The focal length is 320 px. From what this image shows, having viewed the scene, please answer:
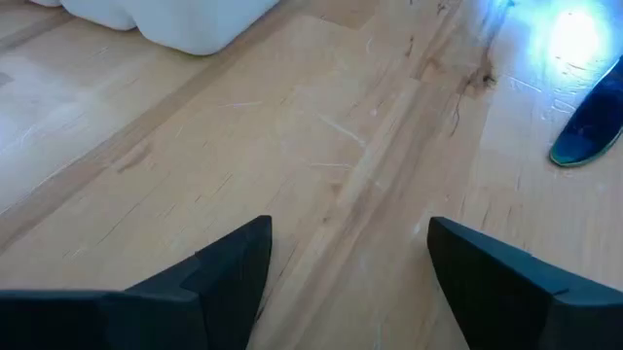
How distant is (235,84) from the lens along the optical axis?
0.537ft

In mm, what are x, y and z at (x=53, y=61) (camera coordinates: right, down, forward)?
(-142, -63, 170)

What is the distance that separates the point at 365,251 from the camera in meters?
0.111

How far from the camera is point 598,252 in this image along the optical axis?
0.374 feet

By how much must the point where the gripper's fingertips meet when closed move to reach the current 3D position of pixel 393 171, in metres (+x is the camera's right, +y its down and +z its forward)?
(0.023, -0.022, 0.023)

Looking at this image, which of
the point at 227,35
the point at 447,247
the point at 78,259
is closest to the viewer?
the point at 447,247

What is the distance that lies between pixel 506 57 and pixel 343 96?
109mm

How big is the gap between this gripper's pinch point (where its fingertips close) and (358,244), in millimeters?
8

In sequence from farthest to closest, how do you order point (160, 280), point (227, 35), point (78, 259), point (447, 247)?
point (227, 35) > point (78, 259) > point (447, 247) > point (160, 280)

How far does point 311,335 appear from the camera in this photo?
0.308 feet

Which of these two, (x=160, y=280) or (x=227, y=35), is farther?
(x=227, y=35)

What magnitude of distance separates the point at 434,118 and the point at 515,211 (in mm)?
56

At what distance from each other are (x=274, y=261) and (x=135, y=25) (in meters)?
0.168

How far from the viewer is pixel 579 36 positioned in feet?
0.671

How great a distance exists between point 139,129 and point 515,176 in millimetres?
166

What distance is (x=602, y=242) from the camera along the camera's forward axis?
11.6cm

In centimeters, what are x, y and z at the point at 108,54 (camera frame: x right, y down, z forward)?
(-11.6, -6.9, 17.5)

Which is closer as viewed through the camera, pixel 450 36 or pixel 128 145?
pixel 128 145

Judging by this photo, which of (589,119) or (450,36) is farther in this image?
(450,36)

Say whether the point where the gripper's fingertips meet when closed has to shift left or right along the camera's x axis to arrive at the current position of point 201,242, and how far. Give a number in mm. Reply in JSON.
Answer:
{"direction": "left", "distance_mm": 50}

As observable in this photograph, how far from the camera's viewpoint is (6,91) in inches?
6.01

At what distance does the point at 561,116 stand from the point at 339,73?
11.5cm

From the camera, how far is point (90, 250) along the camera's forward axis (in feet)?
0.350

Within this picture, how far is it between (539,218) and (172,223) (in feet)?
0.458

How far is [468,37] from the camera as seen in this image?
20.0 cm

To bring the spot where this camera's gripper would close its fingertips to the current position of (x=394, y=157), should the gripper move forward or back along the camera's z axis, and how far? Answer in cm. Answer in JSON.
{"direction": "forward", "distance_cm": 2.8}

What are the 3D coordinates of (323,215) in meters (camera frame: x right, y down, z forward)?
(0.004, 0.014, 0.119)
